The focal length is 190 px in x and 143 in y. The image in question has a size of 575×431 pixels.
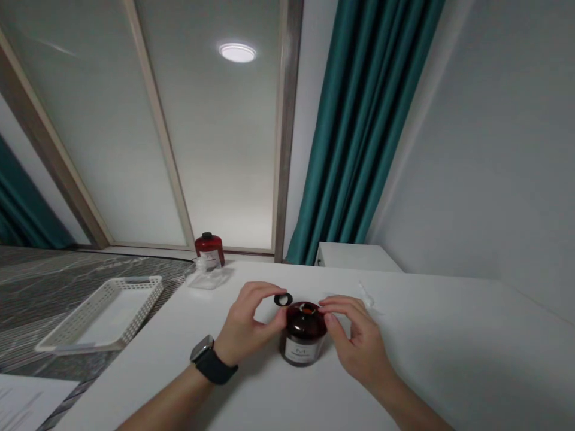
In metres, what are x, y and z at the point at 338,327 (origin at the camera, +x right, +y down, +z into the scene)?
(0.071, 0.205, 0.259)

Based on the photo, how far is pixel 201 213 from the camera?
179.2 cm

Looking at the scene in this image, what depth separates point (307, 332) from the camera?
10.89 inches

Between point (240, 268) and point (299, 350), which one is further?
point (240, 268)

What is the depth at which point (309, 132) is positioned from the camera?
111.2 cm

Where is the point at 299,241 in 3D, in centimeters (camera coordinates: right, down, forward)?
(8.6, 26.2, 139.6)

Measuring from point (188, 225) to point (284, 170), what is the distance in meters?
1.168

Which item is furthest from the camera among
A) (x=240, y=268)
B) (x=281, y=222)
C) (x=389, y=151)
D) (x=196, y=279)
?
(x=281, y=222)

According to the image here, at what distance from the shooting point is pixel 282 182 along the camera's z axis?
1.246 meters

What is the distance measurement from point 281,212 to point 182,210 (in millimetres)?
880

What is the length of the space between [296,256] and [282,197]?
638 mm

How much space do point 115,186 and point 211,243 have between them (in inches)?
63.49

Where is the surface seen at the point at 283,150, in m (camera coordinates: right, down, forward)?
(-0.023, -0.517, 1.138)

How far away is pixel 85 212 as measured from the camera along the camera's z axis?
5.450ft

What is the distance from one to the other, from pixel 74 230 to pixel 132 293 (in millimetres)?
1846

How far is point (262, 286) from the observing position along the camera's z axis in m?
0.274

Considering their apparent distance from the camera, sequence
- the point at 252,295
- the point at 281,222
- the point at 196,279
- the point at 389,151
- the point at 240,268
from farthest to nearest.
the point at 281,222 → the point at 389,151 → the point at 240,268 → the point at 196,279 → the point at 252,295

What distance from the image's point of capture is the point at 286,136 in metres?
1.117

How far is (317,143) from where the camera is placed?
101.0 cm

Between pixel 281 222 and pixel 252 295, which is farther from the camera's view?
pixel 281 222

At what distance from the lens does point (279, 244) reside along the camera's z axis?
5.128 ft

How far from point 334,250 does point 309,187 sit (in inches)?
21.28
